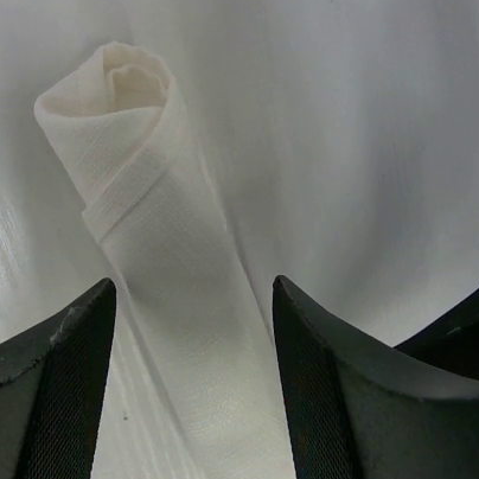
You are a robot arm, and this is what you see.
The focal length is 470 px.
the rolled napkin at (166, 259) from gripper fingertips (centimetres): 2.1
